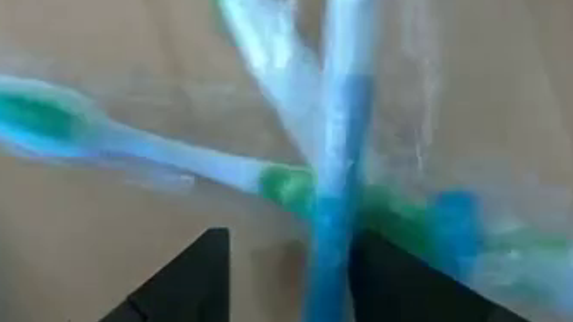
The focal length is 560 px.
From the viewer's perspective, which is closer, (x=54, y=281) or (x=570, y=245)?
(x=54, y=281)

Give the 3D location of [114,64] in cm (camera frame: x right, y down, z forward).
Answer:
(-3.9, -2.2, 12.2)

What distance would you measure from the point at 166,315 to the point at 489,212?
0.292 ft

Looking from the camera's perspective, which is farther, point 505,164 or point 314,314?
point 505,164

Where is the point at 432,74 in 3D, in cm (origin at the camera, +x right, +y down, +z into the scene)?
(3.5, -2.1, 13.7)

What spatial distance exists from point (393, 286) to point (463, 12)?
85 mm

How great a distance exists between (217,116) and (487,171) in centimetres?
6.5

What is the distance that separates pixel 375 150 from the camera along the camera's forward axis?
0.424 ft

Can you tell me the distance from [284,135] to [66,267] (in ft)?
0.18

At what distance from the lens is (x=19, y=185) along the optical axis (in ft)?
0.38

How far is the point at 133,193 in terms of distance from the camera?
0.12 metres

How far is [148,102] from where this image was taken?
12.2cm

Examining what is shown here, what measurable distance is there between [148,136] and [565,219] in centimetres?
10.0

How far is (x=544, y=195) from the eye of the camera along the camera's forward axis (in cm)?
13.9

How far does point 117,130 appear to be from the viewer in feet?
0.38

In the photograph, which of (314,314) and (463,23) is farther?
(463,23)

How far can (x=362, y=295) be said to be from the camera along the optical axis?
9.6 centimetres

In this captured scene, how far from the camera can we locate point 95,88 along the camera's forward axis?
4.74 inches

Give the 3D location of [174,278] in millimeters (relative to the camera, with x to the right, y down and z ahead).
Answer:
(-17, 18, 82)

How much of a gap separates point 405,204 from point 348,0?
4.8 centimetres

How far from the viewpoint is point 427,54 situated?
0.452ft
